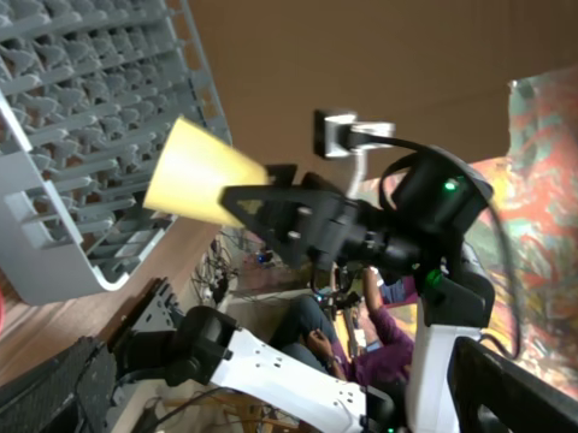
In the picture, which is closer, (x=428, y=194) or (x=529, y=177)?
(x=428, y=194)

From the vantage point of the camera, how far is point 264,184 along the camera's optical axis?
0.315 m

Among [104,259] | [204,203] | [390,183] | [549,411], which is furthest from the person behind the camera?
[104,259]

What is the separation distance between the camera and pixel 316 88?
0.865 meters

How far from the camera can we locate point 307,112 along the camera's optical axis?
89.2 centimetres

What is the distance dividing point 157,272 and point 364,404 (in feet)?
1.240

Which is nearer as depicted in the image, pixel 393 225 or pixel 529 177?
pixel 393 225

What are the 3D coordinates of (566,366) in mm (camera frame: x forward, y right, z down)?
(2886, 2047, 1106)

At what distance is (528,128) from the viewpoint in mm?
2321

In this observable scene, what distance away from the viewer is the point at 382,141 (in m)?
0.338

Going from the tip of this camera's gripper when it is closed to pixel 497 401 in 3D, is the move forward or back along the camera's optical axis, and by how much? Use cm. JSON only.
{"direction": "back", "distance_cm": 2.1}

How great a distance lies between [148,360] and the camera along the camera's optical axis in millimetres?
479

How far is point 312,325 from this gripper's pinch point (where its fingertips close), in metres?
1.969

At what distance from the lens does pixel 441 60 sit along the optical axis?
802 millimetres

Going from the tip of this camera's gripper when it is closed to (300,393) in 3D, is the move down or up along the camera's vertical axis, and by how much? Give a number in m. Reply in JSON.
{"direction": "down", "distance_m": 0.177}

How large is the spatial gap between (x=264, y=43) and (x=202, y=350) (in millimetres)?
658

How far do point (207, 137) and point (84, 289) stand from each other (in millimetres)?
218

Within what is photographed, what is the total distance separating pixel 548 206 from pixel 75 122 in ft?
9.095

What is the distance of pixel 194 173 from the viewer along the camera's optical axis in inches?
11.41

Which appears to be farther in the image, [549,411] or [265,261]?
[265,261]

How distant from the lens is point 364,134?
330 mm

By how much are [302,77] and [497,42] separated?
15.50 inches

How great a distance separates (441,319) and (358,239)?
11.9 cm

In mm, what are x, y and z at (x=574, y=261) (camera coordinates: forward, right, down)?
(2593, 1891, 298)

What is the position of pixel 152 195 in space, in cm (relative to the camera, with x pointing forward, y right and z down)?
(28.8, -10.2, -1.6)

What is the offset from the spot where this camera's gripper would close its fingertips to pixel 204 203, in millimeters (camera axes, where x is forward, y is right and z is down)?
(205, -63, -44)

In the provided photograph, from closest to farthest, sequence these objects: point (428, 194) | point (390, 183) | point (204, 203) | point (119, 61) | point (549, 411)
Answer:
point (549, 411)
point (204, 203)
point (428, 194)
point (390, 183)
point (119, 61)
